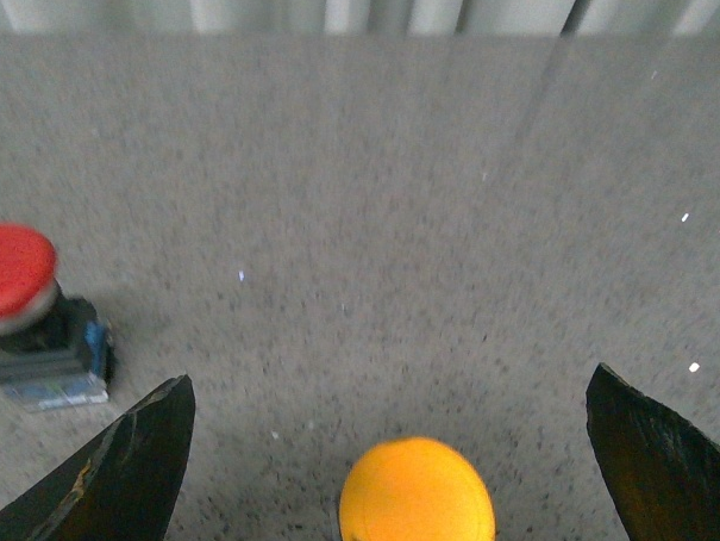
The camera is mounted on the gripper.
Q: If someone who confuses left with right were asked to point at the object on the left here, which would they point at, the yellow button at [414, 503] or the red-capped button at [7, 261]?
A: the yellow button
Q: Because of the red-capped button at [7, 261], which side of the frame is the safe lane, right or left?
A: right
